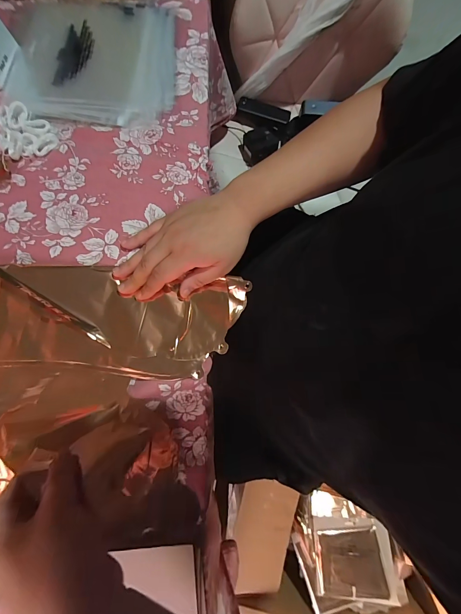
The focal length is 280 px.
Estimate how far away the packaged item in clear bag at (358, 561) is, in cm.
74.1
